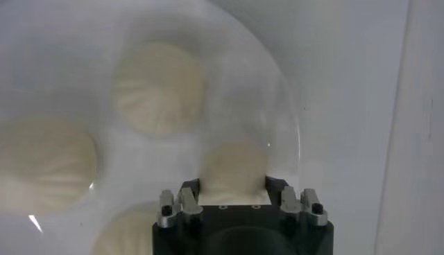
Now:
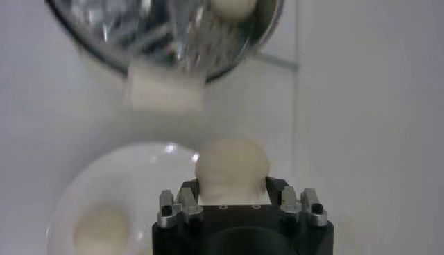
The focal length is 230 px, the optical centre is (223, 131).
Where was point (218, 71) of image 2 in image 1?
out of view
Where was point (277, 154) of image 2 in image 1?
[378, 51]
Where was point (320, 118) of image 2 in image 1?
out of view
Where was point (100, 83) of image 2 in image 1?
out of view
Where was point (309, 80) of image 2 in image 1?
out of view
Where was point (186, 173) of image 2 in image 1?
[215, 60]
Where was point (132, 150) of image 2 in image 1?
out of view
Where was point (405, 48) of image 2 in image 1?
out of view
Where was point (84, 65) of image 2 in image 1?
out of view
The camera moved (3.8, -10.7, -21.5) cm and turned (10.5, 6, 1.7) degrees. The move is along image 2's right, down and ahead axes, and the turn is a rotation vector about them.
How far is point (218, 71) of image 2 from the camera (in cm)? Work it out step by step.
Same point in image 1: out of view, so can't triangulate
Estimated depth ≈ 31.2 cm
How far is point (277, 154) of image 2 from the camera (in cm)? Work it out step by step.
Same point in image 1: (378, 51)
Lens distortion: small
With the camera's turn undone = (378, 51) rotated by (-10.5, -6, -1.7) degrees = (338, 95)
Disparity in x = 338 - 277 = 61 px
Pixels from centre = 338 - 223 = 115 px
Depth = (focal length × move right - pixels from centre × move ahead) / disparity = (230 × 3.8 - 115 × (-21.5)) / 61 = (874 - (-2472.5)) / 61 = 3346.5 / 61 = 54.9 cm
